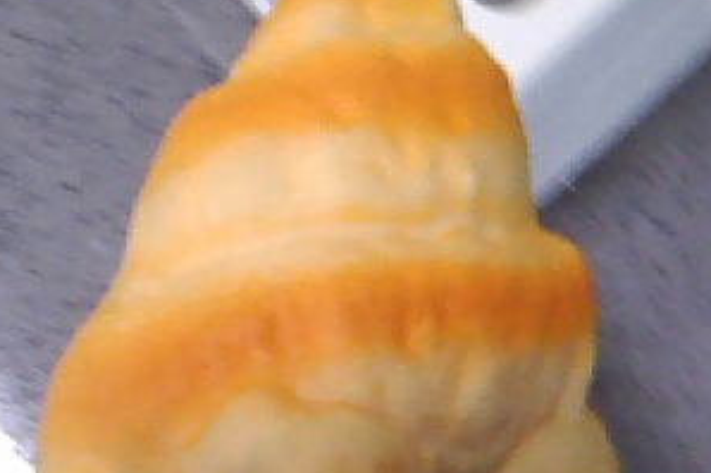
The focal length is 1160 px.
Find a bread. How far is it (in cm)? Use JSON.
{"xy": [337, 349], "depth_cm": 11.1}
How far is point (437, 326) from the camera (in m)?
0.115
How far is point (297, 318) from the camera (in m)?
0.113
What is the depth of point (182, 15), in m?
0.293
